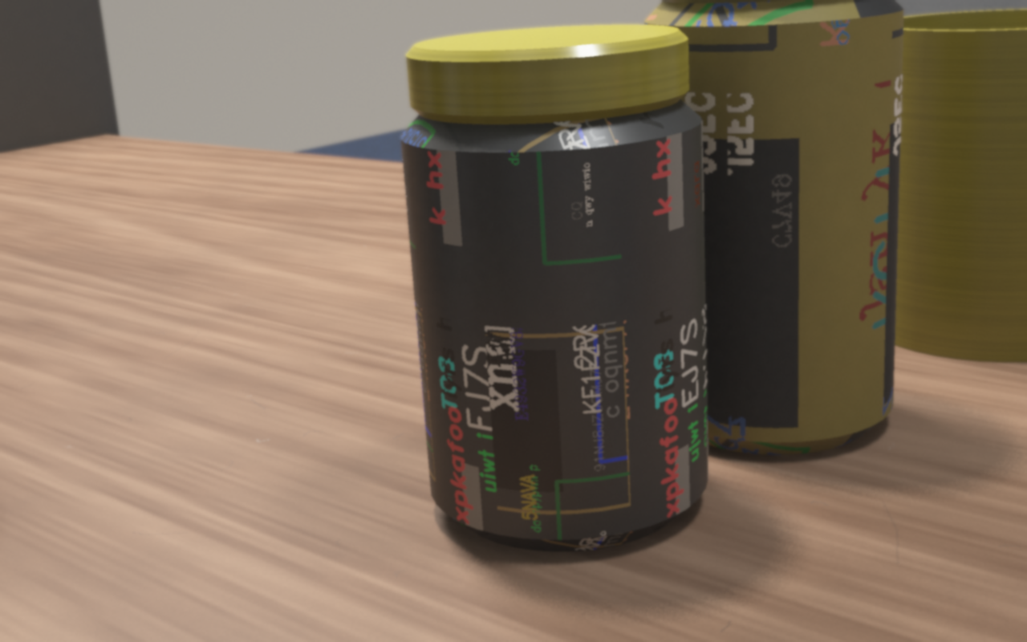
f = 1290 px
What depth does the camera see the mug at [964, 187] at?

385 mm

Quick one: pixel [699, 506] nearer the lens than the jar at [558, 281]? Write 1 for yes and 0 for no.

0

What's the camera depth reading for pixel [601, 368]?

275 mm

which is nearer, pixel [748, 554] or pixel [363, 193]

pixel [748, 554]

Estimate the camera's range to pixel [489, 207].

267 mm

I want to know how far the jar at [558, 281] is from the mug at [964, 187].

174 mm

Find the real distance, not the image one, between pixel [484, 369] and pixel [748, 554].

72 mm

